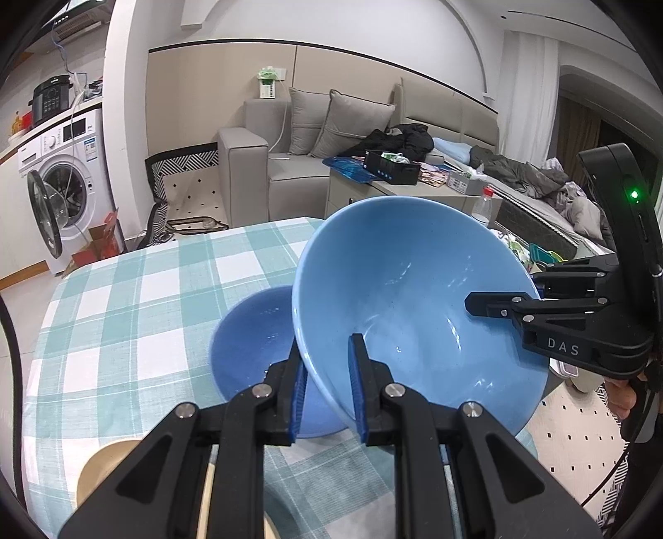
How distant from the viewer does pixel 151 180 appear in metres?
1.314

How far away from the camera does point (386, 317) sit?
192 millimetres

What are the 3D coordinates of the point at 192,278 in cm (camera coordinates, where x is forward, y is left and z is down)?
(39.3, 23.5, 0.6)

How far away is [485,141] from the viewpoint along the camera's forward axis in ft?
7.724

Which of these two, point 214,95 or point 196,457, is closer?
point 196,457

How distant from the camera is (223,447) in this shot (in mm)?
50

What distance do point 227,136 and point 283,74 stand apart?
71.7cm

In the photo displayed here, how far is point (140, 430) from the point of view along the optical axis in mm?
185

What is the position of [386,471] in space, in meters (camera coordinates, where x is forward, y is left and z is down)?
(0.199, -0.058, 0.201)

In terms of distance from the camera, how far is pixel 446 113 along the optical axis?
6.334ft

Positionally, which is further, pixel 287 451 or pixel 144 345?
pixel 144 345

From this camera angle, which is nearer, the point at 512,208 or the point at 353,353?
the point at 353,353

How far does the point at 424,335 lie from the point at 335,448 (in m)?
0.151

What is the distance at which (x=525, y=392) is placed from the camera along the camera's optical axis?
0.109 m

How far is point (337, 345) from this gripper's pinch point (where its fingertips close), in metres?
0.020

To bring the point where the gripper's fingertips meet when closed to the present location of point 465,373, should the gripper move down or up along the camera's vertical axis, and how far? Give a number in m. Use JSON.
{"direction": "down", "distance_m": 0.038}

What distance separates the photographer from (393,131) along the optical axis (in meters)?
1.455

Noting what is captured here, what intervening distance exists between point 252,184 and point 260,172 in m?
0.065

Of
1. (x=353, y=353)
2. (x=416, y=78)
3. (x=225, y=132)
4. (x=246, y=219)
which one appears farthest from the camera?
(x=416, y=78)

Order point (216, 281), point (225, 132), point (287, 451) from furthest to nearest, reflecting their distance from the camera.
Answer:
point (225, 132) → point (216, 281) → point (287, 451)

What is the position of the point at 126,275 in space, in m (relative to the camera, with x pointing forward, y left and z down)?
(0.373, 0.391, -0.001)

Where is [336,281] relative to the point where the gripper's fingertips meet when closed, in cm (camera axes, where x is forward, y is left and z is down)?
(3.0, -0.5, -3.1)

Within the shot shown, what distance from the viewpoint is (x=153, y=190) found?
54.70 inches

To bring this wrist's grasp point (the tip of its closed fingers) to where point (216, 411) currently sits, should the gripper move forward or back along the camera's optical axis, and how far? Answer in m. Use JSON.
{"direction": "back", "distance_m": 0.060}

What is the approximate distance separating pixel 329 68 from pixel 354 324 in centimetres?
200.2

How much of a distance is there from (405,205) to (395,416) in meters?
0.145

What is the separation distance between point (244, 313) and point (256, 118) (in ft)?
5.241
